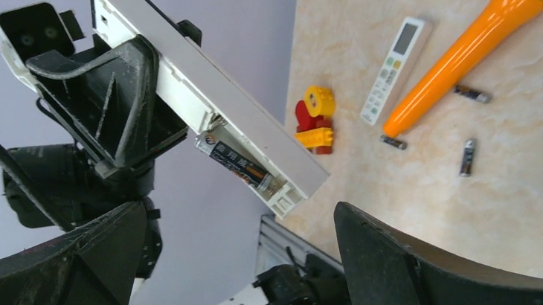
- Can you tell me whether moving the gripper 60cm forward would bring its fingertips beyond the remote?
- yes
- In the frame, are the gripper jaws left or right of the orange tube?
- left
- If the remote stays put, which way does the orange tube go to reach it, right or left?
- left
